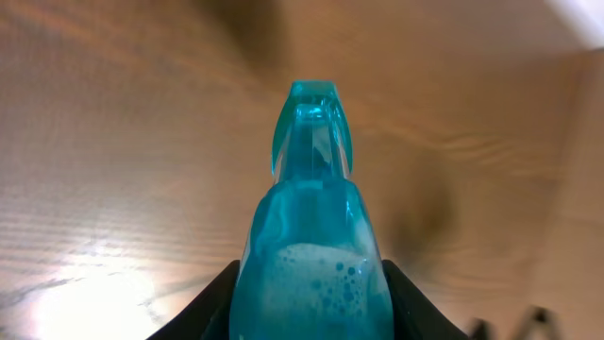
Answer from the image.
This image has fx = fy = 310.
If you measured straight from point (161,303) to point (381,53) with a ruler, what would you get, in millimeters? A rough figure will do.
370

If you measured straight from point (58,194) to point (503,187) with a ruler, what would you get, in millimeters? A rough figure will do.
687

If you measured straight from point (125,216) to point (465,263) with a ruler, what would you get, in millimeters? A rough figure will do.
575

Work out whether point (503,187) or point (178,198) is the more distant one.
point (503,187)

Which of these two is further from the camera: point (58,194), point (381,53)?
point (381,53)

